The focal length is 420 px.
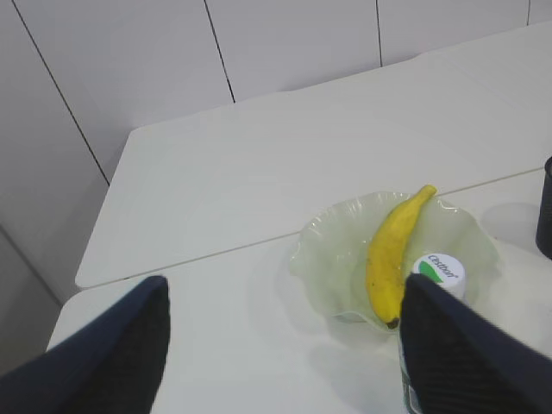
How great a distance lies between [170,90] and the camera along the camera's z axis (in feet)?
3.43

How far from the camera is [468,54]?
1.02m

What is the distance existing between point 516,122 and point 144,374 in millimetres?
792

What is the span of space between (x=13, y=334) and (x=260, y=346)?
37.48 inches

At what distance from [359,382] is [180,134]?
73.9 centimetres

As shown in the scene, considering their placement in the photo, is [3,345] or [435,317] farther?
[3,345]

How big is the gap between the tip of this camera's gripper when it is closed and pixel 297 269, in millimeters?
376

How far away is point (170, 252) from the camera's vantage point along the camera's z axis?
64.1 cm

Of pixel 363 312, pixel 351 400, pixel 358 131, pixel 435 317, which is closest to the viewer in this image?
pixel 435 317

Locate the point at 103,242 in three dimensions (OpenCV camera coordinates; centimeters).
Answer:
(-28.3, 8.2, 70.0)

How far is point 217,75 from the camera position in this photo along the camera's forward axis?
3.414ft

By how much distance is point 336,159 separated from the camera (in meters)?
0.76

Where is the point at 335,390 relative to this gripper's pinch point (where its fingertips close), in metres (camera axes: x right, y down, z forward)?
(0.054, 0.158, 0.289)

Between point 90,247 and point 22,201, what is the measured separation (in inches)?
22.87

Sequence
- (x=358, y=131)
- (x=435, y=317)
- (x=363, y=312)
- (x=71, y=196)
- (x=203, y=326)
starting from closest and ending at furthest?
(x=435, y=317), (x=363, y=312), (x=203, y=326), (x=358, y=131), (x=71, y=196)

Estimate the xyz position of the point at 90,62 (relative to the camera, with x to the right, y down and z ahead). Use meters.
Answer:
(-0.427, -0.300, 0.983)

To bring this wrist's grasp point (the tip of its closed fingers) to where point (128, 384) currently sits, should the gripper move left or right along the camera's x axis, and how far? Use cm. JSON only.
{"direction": "left", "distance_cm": 3.4}

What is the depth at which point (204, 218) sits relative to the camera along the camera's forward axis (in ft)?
2.28

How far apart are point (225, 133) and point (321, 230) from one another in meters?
0.48

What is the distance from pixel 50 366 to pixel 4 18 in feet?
3.50

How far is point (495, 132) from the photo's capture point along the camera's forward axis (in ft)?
2.37

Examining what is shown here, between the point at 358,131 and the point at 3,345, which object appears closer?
the point at 358,131

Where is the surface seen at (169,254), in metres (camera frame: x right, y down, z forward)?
(-0.160, 0.093, 0.636)

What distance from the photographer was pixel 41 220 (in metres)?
1.18

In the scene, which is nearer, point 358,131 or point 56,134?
point 358,131

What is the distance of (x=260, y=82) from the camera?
1.07 meters

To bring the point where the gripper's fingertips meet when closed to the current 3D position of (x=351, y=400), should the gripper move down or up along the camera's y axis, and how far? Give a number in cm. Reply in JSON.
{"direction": "down", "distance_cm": 16.2}
